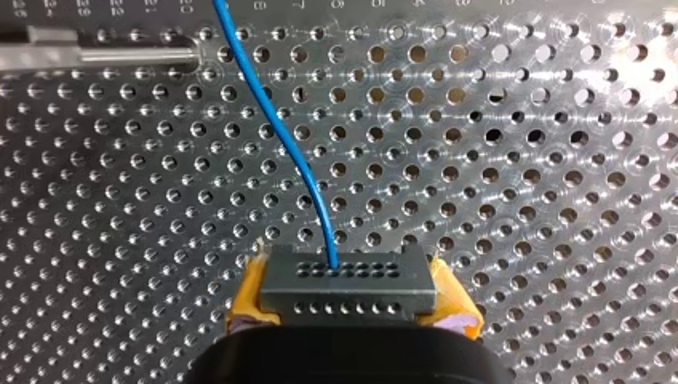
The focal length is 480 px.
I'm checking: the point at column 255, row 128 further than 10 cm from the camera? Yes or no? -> Yes
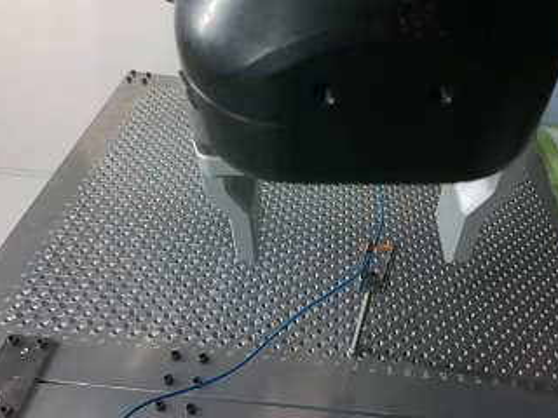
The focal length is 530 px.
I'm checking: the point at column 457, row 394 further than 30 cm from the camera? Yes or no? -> Yes
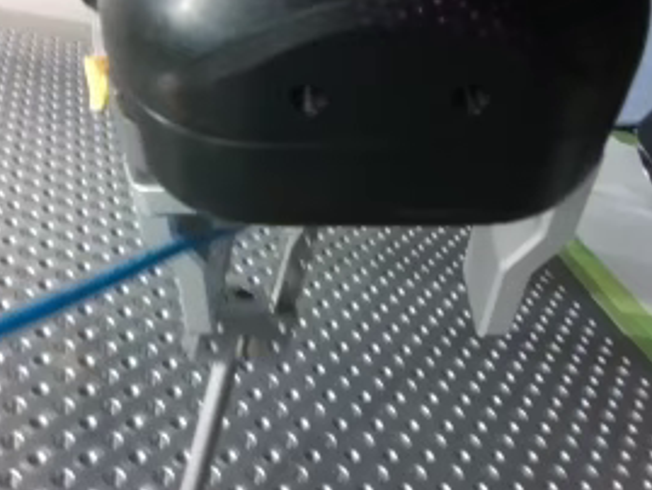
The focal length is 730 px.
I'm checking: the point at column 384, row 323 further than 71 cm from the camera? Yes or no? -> No
